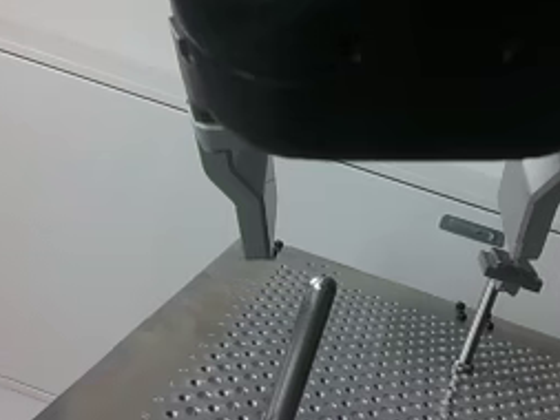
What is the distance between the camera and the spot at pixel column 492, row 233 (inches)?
44.2 inches
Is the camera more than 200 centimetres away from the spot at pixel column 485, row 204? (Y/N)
N
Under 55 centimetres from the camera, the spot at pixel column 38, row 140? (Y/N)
N
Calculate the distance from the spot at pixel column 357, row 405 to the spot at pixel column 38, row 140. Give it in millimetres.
1019 millimetres
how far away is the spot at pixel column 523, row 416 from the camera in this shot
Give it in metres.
0.529 metres
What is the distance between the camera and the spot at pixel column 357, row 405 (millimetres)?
478 millimetres
